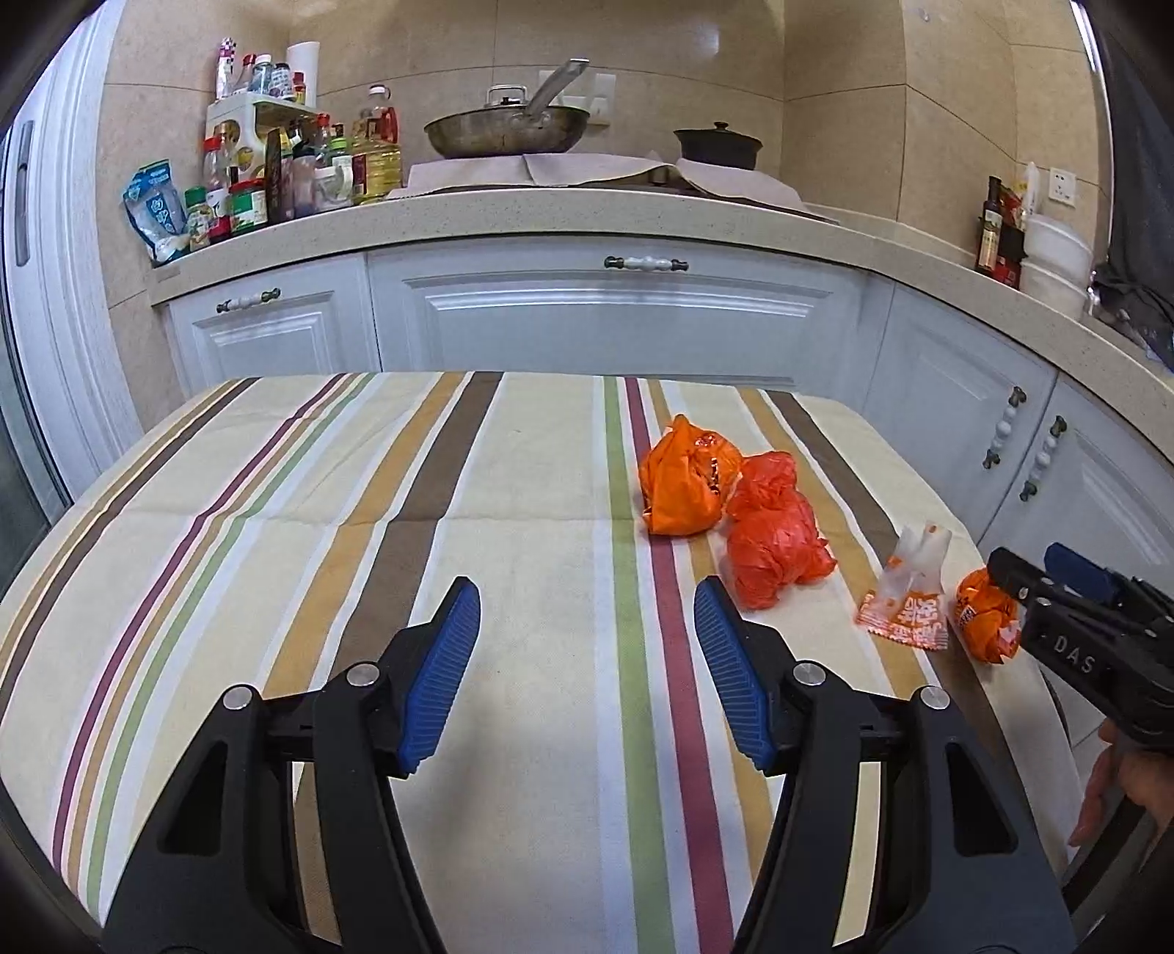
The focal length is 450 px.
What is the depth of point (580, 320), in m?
0.615
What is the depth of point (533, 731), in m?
0.152
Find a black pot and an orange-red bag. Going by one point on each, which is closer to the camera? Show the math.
Black pot: at (719, 147), depth ≈ 69.2 cm
Orange-red bag: at (690, 468), depth ≈ 23.4 cm
Depths: 23.4 < 69.2
Closer to the camera: orange-red bag
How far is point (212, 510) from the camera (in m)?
0.239
